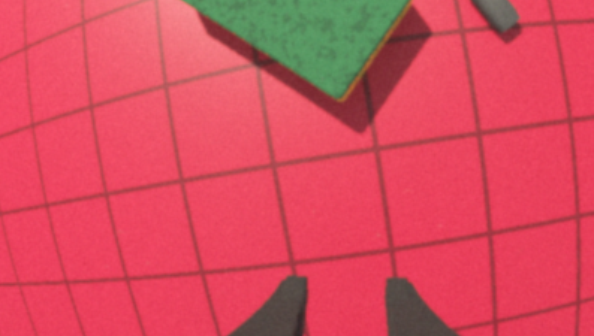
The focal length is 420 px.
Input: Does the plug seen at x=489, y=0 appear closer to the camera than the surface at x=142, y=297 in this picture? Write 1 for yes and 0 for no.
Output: 1
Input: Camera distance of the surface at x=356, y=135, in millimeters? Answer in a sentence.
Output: In this image, the depth of the surface at x=356, y=135 is roughly 218 mm.
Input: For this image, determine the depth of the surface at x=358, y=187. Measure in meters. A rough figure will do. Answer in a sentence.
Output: The surface at x=358, y=187 lies at roughly 0.22 m from the camera.
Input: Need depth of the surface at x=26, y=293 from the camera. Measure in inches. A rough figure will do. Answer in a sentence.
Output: The z-distance from the camera to the surface at x=26, y=293 is 11 in.
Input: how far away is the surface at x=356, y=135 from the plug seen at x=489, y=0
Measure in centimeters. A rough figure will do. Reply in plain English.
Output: Straight-line distance, the plug seen at x=489, y=0 to the surface at x=356, y=135: 10 cm.
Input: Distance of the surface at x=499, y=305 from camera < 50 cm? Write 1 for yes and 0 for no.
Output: 1
